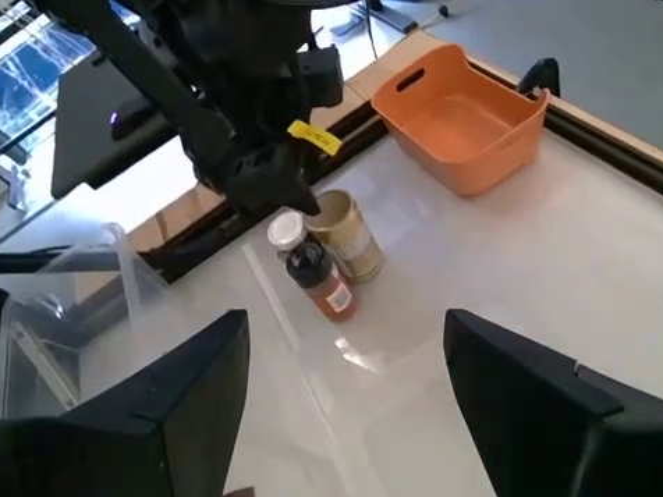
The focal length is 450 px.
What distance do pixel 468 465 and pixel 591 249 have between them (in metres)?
0.249

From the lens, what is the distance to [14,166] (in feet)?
9.737

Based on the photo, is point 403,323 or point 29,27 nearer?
point 403,323

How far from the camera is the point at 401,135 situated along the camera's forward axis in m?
0.588

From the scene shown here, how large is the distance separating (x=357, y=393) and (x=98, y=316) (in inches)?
16.77

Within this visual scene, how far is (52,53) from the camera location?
275.1 cm

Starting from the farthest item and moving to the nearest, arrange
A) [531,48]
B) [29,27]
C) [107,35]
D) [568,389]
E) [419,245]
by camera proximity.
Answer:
[29,27], [531,48], [419,245], [107,35], [568,389]

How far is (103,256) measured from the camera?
0.588 m

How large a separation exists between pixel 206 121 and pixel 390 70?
0.481m

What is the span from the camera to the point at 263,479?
0.463 meters

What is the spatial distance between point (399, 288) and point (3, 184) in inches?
130.52

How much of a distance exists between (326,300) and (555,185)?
11.60 inches

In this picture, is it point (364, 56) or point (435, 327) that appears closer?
point (435, 327)

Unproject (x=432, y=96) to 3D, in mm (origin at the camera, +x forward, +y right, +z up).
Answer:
(658, 145, 219)

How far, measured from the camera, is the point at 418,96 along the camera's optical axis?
65.3 centimetres

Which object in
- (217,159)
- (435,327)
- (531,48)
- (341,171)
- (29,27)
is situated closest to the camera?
(217,159)

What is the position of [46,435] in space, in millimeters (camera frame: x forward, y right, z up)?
(36, -23, -15)

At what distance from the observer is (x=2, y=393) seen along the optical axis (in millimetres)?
467

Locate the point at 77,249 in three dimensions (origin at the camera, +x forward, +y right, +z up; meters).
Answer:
(0.583, -0.339, -0.002)

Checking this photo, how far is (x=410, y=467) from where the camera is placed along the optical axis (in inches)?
16.49

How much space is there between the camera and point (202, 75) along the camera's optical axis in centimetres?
34.9

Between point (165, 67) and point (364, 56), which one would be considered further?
point (364, 56)

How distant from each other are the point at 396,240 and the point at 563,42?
1.743 m
